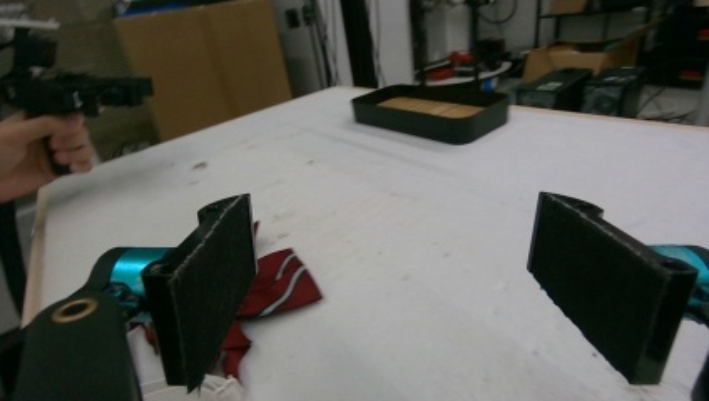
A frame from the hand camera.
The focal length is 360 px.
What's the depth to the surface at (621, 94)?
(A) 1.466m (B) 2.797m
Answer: A
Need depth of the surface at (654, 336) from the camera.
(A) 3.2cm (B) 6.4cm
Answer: B
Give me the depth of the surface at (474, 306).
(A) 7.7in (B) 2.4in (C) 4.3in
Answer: A
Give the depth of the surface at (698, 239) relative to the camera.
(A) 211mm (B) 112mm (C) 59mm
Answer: A
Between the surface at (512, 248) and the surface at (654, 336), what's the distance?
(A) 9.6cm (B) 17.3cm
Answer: B
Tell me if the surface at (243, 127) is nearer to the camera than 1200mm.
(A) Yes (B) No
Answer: A
